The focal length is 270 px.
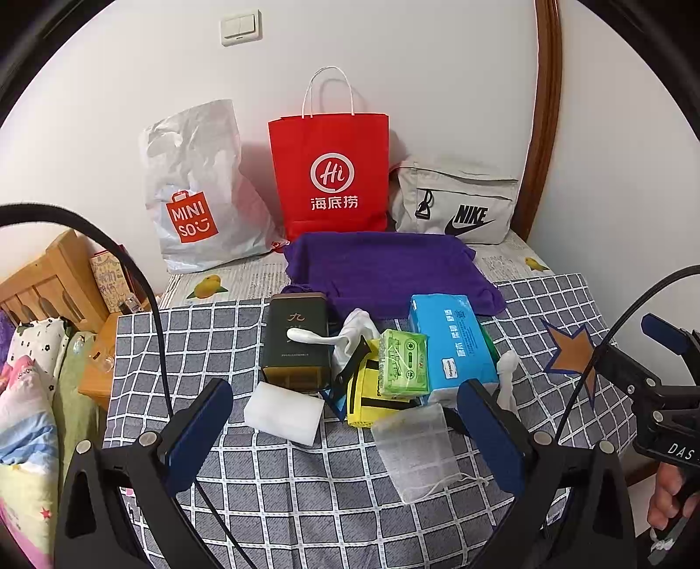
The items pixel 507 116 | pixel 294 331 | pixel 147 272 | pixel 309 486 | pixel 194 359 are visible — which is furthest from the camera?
pixel 147 272

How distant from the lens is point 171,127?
0.293 m

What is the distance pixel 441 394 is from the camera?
277mm

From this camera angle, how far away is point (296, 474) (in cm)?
23.7

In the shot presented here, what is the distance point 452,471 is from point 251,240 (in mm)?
515

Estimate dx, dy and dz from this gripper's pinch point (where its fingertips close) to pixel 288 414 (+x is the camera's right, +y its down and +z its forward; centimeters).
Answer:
(-5.9, 8.4, 13.6)

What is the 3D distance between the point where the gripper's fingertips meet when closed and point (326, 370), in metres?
0.177

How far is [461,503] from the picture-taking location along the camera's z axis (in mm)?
216

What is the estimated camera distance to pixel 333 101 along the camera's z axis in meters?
0.473

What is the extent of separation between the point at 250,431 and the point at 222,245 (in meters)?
0.349

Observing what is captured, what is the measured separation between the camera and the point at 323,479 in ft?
0.776

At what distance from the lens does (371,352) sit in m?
0.312

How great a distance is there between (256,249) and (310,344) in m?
0.303

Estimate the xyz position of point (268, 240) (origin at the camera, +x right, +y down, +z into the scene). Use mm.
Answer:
(-160, -133, 543)

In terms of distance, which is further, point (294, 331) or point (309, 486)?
point (294, 331)

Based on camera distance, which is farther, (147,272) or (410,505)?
(147,272)

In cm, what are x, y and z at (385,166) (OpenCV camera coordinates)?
(8.2, -27.1, 48.1)

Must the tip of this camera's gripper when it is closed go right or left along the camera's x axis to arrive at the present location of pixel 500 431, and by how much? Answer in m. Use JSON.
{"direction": "right", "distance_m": 0.051}

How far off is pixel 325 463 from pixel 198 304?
0.325m

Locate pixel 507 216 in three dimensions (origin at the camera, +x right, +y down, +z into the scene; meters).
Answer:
(0.403, -0.216, 0.549)

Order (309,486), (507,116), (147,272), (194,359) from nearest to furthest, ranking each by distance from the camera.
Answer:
1. (309,486)
2. (194,359)
3. (507,116)
4. (147,272)

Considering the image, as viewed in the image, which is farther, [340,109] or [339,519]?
[340,109]

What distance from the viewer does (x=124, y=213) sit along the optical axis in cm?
54.2

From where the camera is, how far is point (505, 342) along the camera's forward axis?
370 millimetres

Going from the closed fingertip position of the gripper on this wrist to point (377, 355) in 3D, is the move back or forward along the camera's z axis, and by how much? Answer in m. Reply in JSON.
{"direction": "forward", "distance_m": 0.183}

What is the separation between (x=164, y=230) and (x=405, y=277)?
1.574 ft

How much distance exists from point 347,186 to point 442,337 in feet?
1.157
